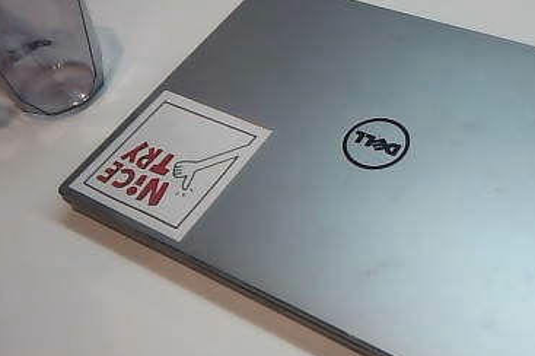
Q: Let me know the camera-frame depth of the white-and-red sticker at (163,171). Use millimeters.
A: 404 millimeters.
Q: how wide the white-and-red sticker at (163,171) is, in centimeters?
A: 9 centimeters.
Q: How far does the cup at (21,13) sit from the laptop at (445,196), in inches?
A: 11 inches.
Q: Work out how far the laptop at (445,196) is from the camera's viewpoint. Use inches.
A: 14 inches.
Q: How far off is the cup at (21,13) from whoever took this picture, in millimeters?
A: 407 millimeters.
